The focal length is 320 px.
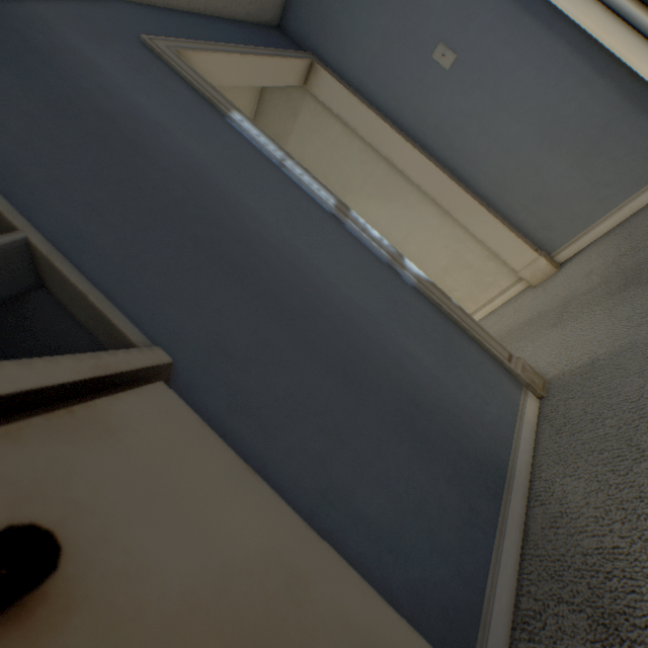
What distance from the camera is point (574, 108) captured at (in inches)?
67.0

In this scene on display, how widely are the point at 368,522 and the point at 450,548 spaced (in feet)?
0.74

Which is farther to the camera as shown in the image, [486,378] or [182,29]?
[182,29]

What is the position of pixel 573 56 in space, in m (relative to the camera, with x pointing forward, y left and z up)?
(1.61, -1.24, 1.33)

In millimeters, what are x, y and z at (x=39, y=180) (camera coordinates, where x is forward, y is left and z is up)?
(808, 708, 357)

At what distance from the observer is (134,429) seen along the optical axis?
39 cm

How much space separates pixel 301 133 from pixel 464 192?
4.50 ft

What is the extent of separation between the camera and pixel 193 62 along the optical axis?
5.01 ft

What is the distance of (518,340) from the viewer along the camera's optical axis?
1743mm

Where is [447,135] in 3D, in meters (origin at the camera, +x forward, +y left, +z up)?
(2.06, -0.78, 1.20)

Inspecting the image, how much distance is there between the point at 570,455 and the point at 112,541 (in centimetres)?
113

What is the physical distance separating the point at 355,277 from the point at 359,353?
31cm

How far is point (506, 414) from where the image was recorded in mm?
1107

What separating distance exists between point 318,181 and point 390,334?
0.73 m

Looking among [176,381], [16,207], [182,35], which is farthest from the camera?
[182,35]

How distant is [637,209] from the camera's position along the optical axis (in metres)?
1.77

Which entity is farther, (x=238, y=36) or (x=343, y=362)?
(x=238, y=36)

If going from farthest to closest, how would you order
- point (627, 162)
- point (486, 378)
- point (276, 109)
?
point (276, 109), point (627, 162), point (486, 378)

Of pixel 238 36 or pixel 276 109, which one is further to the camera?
pixel 276 109

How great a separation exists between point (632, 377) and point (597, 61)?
1615mm

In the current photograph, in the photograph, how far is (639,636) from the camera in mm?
551

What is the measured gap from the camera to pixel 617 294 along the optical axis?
4.40 feet

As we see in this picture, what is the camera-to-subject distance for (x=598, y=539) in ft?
2.34
